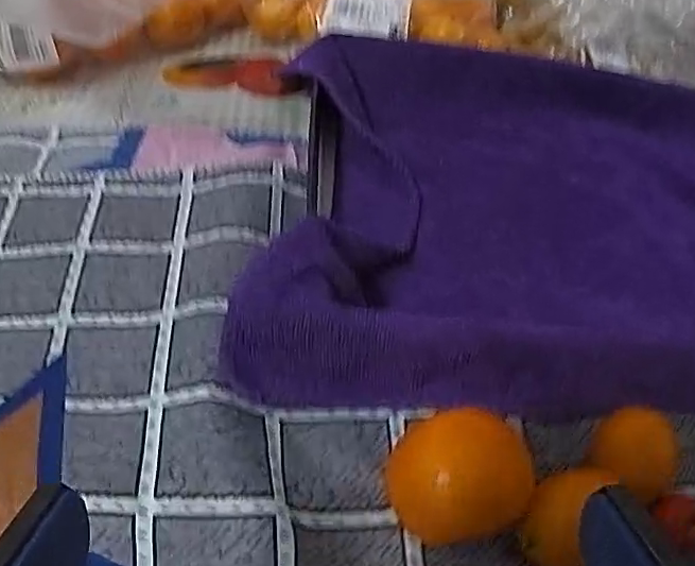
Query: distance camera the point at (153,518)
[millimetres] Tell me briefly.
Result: The point at (153,518) is at a depth of 179 millimetres.
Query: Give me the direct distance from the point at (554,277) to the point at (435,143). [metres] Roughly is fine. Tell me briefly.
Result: The real-world distance between the point at (554,277) and the point at (435,143) is approximately 0.10 metres.
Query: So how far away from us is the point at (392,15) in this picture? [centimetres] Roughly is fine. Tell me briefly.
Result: Along the camera's viewing axis, the point at (392,15) is 38 centimetres out.
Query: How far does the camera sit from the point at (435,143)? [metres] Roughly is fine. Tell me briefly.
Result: The camera sees the point at (435,143) at a depth of 0.33 metres.
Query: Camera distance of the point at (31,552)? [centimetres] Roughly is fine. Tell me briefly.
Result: From the viewpoint of this photo, the point at (31,552) is 8 centimetres away.
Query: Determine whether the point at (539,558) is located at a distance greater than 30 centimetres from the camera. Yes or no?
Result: No.
